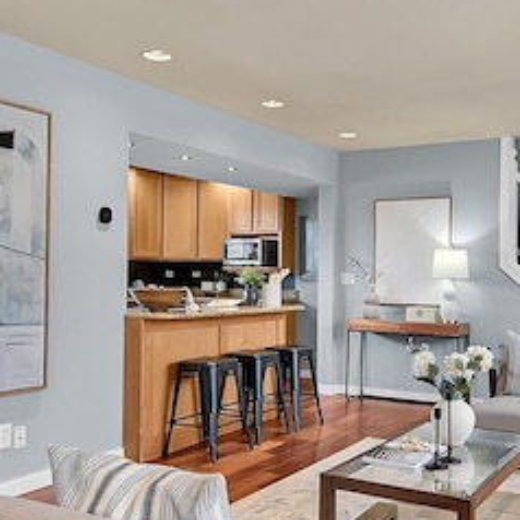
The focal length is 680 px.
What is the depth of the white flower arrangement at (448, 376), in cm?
314.1
